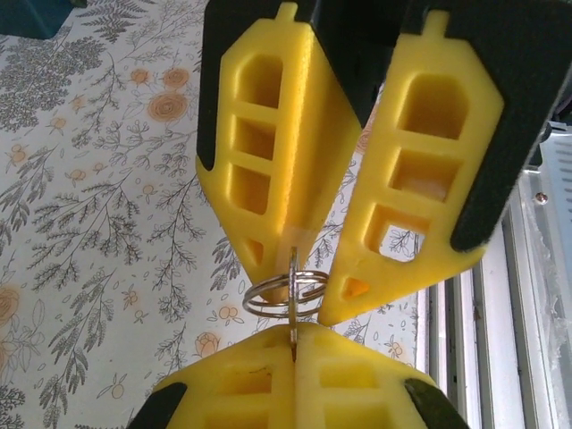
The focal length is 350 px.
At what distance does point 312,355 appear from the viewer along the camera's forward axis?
7.3 centimetres

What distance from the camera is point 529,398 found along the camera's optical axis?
243mm

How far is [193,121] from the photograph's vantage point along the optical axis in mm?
344

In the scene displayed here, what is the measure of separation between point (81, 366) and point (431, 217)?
0.271m

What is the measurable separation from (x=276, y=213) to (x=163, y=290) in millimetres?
221

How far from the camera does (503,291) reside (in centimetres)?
27.7

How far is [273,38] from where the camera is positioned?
2.76 inches

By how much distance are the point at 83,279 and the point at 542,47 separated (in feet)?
1.003

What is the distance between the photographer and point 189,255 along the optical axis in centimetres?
28.2

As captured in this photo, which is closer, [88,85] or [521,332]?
[521,332]

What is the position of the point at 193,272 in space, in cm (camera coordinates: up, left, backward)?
(-4.5, 7.6, -27.6)

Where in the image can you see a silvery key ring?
(286,293)

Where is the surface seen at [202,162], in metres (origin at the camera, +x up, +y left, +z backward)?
(0.013, 0.021, -0.084)

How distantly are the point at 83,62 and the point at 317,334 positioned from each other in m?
0.422

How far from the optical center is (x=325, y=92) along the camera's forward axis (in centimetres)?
8.1

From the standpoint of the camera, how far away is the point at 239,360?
7.2 centimetres

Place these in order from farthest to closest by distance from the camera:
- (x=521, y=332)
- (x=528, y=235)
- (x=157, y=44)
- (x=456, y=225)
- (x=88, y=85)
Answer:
(x=157, y=44) → (x=88, y=85) → (x=528, y=235) → (x=521, y=332) → (x=456, y=225)

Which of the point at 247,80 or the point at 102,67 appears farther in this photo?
the point at 102,67
